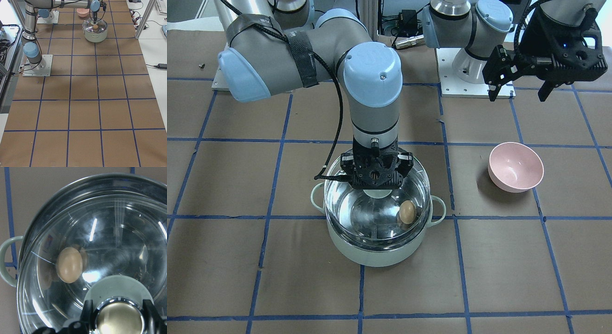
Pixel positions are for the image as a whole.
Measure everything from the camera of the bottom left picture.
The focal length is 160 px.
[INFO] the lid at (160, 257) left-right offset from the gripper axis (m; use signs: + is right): +0.082
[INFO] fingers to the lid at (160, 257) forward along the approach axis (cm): 12.2
